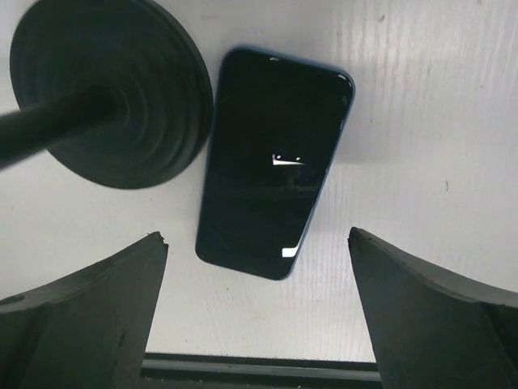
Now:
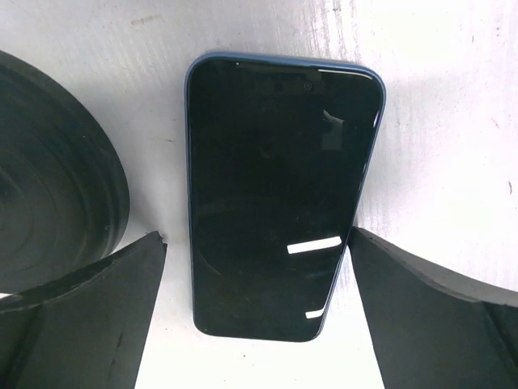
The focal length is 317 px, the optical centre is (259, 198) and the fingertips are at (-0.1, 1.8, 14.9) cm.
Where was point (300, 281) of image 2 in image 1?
[281, 225]
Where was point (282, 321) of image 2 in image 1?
[262, 257]
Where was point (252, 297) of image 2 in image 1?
[242, 233]
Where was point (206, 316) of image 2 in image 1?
[204, 245]
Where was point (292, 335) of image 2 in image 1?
[268, 273]
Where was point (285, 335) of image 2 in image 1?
[263, 272]
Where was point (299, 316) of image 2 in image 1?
[276, 254]
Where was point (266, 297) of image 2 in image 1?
[253, 235]
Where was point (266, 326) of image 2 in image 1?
[249, 260]
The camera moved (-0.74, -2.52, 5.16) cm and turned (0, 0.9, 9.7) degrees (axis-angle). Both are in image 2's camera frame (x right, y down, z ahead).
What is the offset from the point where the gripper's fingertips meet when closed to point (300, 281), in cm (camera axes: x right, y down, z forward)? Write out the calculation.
In image 1: (281, 225)
Lens distortion: small
With the camera's turn undone = (281, 225) rotated by (0, -0.9, -9.7) degrees = (280, 221)
Disparity in y = 221 - 281 = -60 px
Pixels from centre = 221 - 198 = 23 px
Depth = (focal length × move down - pixels from centre × move ahead) / disparity = (317 × (-2.52) - 23 × 5.16) / (-60) = (-798.84 - 118.68) / (-60) = -917.52 / (-60) = 15.3 cm
Right of the camera = (x - centre x) × depth / focal length = (300 - 259) × 15.3 / 317 = 2.0 cm
Down from the camera = (y - centre y) × depth / focal length = (281 - 198) × 15.3 / 317 = 4.0 cm
Offset = (right, down, depth) - fingertips = (2.0, 4.0, 15.3) - (-0.1, 1.8, 14.9) = (2.1, 2.2, 0.4) cm
Would closing now pinch that exact spot? maybe
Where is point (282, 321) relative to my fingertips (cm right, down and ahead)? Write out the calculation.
In image 1: (262, 257)
Lens distortion: small
With the camera's turn undone = (262, 257) rotated by (0, -0.9, -9.7) degrees = (267, 256)
Disparity in y = 256 - 321 = -65 px
Pixels from centre = 256 - 198 = 58 px
Depth = (focal length × move down - pixels from centre × move ahead) / disparity = (317 × (-2.52) - 58 × 5.16) / (-65) = (-798.84 - 299.28) / (-65) = -1098.12 / (-65) = 16.9 cm
Right of the camera = (x - centre x) × depth / focal length = (282 - 259) × 16.9 / 317 = 1.2 cm
Down from the camera = (y - centre y) × depth / focal length = (321 - 198) × 16.9 / 317 = 6.6 cm
Offset = (right, down, depth) - fingertips = (1.2, 6.6, 16.9) - (-0.1, 1.8, 14.9) = (1.3, 4.8, 2.0) cm
Would closing now pinch that exact spot? no
